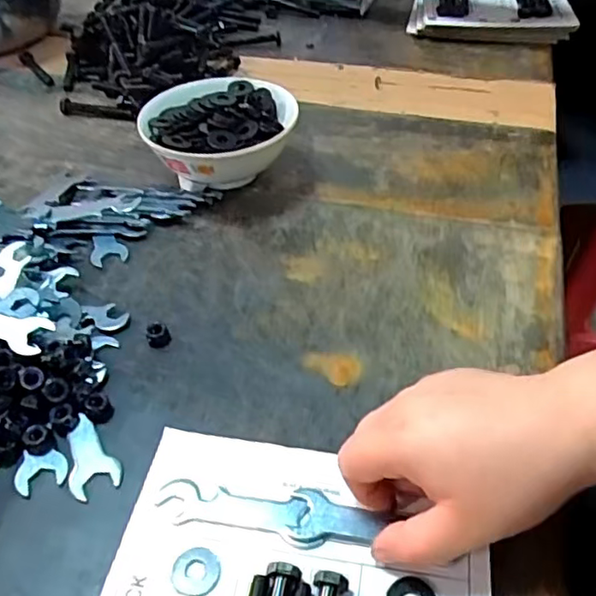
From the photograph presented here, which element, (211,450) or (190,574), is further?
(211,450)

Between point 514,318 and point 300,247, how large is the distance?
0.175 m

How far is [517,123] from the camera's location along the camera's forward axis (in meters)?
0.640

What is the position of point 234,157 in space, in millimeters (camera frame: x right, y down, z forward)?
(-51, -114, 495)

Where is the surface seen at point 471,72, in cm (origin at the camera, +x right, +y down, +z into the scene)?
(20.7, -27.0, 72.5)

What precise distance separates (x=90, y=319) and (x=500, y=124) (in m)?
0.455

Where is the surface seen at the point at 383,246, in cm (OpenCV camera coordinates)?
(7.1, -4.3, 50.6)

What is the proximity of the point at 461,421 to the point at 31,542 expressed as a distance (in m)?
0.239

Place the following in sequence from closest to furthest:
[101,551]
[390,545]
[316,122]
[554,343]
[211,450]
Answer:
[390,545] → [101,551] → [211,450] → [554,343] → [316,122]

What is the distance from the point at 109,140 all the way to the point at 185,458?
0.394m

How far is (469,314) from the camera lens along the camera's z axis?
447 mm

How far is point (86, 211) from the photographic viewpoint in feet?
1.704

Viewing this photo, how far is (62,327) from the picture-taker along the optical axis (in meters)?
0.435

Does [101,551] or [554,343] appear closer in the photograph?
[101,551]

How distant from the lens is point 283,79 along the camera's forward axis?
2.419ft

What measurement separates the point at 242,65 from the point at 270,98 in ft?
0.730

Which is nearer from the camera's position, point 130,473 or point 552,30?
point 130,473

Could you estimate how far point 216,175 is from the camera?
52.6cm

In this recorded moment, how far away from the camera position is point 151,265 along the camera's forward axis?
1.636ft

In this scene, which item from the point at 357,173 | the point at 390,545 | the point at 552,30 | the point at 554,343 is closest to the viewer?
the point at 390,545

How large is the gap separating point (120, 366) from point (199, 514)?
129 millimetres

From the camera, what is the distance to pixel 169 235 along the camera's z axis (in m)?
0.523

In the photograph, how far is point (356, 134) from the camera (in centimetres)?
63.4
